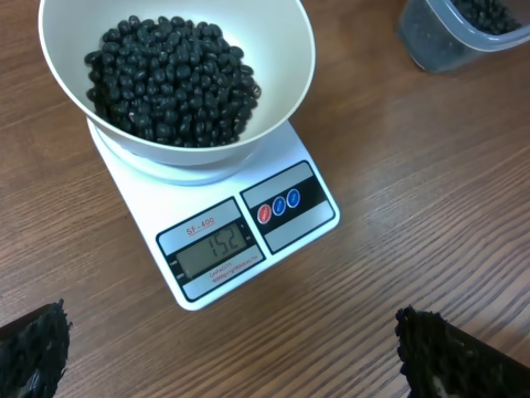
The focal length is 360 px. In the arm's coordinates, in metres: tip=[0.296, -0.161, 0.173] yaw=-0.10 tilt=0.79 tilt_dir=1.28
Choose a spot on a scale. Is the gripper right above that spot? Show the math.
Scale: at (228, 215)
Spot straight below the gripper: (195, 320)
Offset right in the picture ≈ 0.019 m
Offset up in the picture ≈ 0.076 m
Picture right, in the arm's axes = (cos(yaw), sin(yaw)) = (cos(-0.10), sin(-0.10)) = (0.995, -0.100)
Picture up, in the arm's axes = (-sin(yaw), cos(yaw)) = (0.100, 0.995)
Move = offset right · picture right + offset up · picture up = 0.019 · (0.995, -0.100) + 0.076 · (0.100, 0.995) = (0.027, 0.074) m
Target = tip + move = (0.296, -0.161) + (0.027, 0.074) = (0.323, -0.087) m
Distance to move = √(0.027² + 0.074²) = 0.079 m
Lined up (within 0.02 m)? 0.079 ≥ 0.02, so no
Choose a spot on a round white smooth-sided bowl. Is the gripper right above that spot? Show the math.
Round white smooth-sided bowl: at (265, 25)
Spot straight below the gripper: (195, 320)
Offset right in the picture ≈ 0.038 m
Offset up in the picture ≈ 0.217 m
Picture right, in the arm's axes = (cos(yaw), sin(yaw)) = (cos(-0.10), sin(-0.10)) = (0.995, -0.100)
Picture up, in the arm's axes = (-sin(yaw), cos(yaw)) = (0.100, 0.995)
Move = offset right · picture right + offset up · picture up = 0.038 · (0.995, -0.100) + 0.217 · (0.100, 0.995) = (0.060, 0.212) m
Target = tip + move = (0.296, -0.161) + (0.060, 0.212) = (0.356, 0.051) m
Distance to move = √(0.060² + 0.212²) = 0.220 m
Lined up (within 0.02 m)? 0.220 ≥ 0.02, so no
